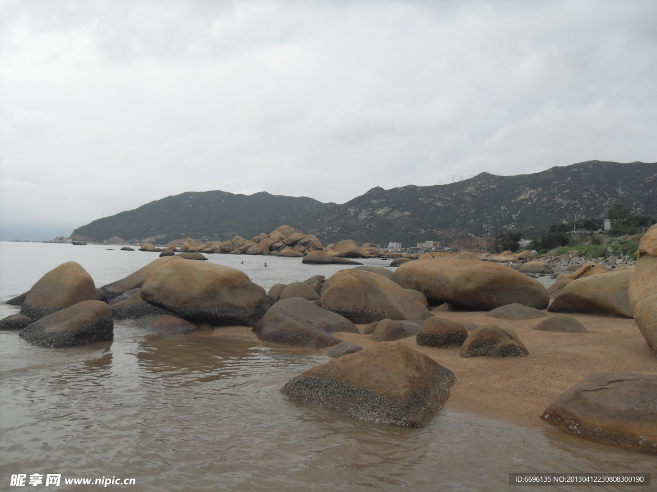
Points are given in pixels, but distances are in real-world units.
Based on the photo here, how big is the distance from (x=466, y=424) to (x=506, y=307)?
6.18 meters

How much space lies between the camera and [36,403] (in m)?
4.75

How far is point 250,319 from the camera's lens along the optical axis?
32.0 ft

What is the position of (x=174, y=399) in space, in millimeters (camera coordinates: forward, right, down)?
(4918, -1811, 1804)

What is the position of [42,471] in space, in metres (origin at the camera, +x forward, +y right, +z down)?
(3.34, -2.28, 1.80)

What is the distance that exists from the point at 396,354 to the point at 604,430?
2.07m

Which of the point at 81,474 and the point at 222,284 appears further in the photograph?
the point at 222,284

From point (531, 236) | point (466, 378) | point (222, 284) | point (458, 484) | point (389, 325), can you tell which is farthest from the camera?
point (531, 236)

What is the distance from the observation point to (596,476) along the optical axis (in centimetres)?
321

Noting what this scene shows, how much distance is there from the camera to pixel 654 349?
5.74 meters

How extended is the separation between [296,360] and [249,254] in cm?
6180

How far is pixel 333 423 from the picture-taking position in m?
4.27

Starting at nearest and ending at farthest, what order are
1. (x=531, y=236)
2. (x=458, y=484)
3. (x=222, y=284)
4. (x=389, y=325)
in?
(x=458, y=484)
(x=389, y=325)
(x=222, y=284)
(x=531, y=236)

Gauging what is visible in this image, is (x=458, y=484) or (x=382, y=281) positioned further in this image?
(x=382, y=281)

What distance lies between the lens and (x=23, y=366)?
6.18 meters

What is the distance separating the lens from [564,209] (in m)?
79.9

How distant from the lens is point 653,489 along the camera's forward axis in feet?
9.84

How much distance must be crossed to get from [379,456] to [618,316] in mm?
8057

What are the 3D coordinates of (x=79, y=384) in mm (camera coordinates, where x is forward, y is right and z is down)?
(5461, -3240, 1802)

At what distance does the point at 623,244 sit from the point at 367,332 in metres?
31.4

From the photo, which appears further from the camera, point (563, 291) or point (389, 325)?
point (563, 291)

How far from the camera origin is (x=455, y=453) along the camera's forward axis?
11.8ft

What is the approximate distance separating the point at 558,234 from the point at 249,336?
51334mm
